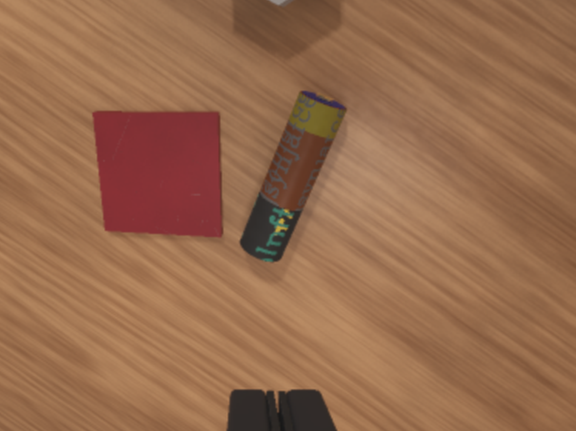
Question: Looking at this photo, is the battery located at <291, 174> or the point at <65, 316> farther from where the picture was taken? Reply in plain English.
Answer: Probably the point at <65, 316>.

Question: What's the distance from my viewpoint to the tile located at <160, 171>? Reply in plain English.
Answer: I'd estimate 20 centimetres.

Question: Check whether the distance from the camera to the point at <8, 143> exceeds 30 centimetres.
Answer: Nope

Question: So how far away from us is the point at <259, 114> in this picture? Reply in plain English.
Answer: That's 20 centimetres.

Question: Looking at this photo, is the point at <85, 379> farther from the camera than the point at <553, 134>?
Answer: Yep

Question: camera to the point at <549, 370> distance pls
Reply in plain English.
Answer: About 23 centimetres.

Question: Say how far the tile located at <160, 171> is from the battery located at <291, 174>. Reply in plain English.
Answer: About 6 centimetres.

